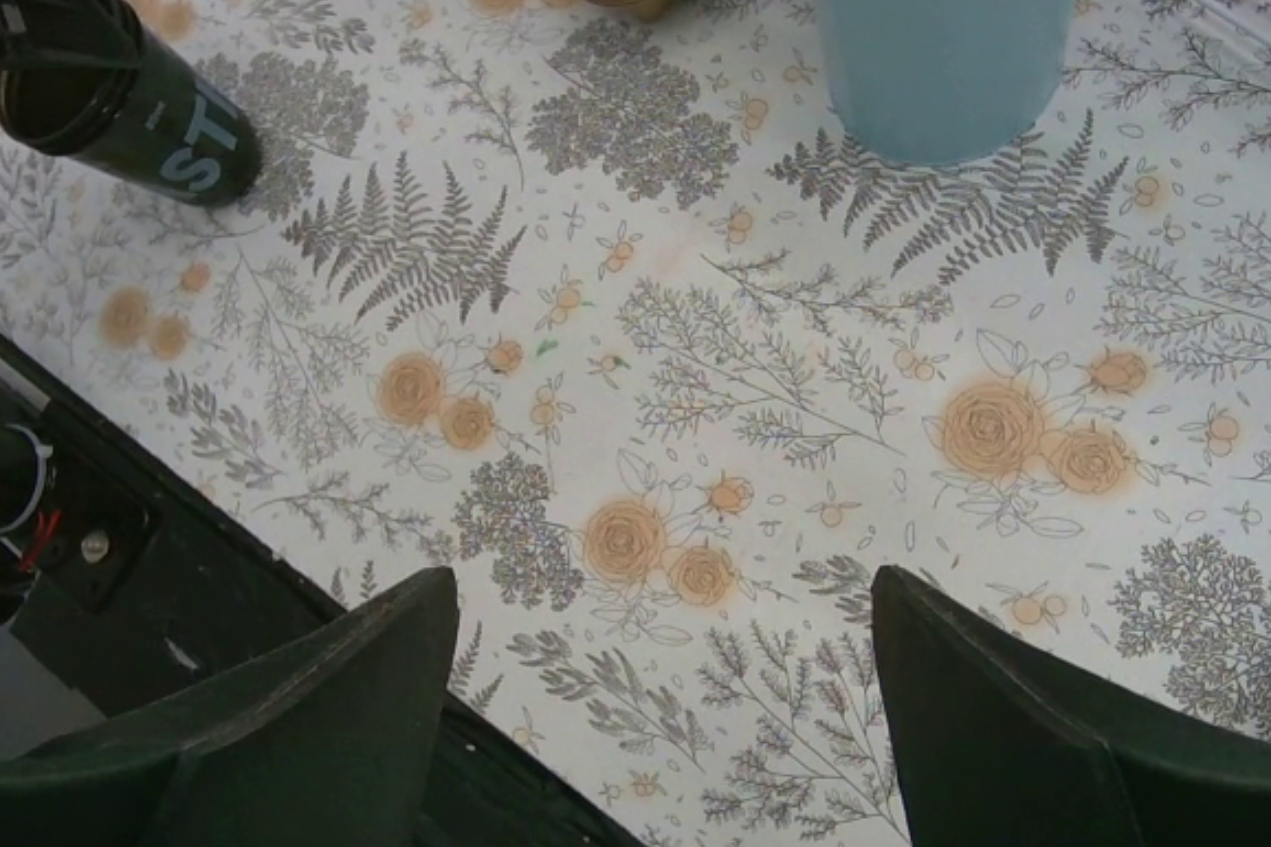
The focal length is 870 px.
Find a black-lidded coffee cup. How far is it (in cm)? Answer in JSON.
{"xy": [152, 124], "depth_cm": 43.3}
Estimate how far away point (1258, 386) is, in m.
0.342
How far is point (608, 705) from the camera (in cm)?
39.9
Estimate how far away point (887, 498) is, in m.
0.378
